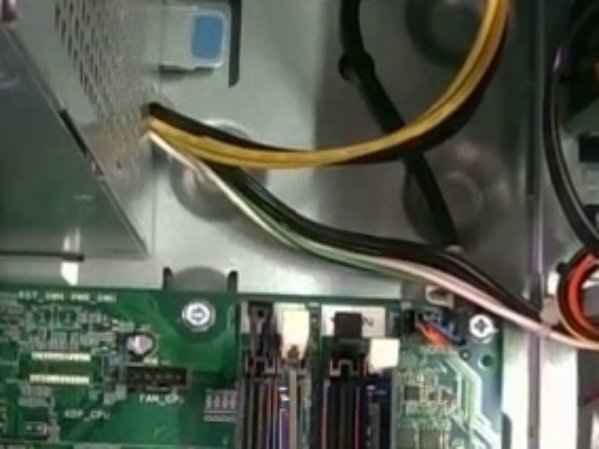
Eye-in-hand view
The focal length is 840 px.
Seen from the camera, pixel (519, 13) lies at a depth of 24.6 centimetres.
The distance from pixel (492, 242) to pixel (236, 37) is 9.1 centimetres.
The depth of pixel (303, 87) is 23.8 centimetres.
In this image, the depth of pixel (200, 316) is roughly 21.3 centimetres.
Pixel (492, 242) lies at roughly 23.4 centimetres from the camera.
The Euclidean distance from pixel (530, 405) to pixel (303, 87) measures 10.6 centimetres.
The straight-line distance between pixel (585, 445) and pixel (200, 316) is 11.3 centimetres.
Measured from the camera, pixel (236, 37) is 24.0 centimetres away.
